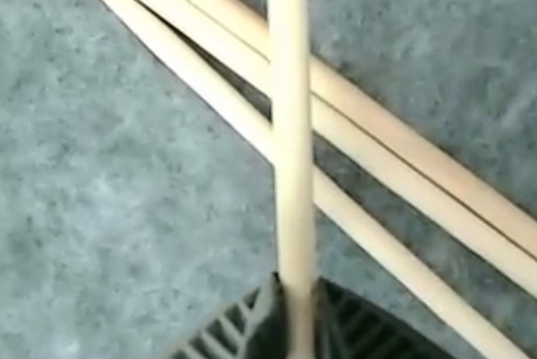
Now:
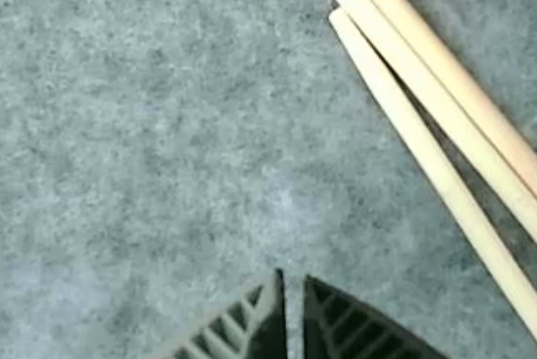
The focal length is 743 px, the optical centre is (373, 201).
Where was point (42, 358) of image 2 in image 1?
out of view
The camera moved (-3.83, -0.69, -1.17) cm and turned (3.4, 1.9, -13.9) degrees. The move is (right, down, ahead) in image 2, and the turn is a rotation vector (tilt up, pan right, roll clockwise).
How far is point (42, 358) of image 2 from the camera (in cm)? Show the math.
Match in image 1: out of view, so can't triangulate
Depth by eye ≈ 16.0 cm
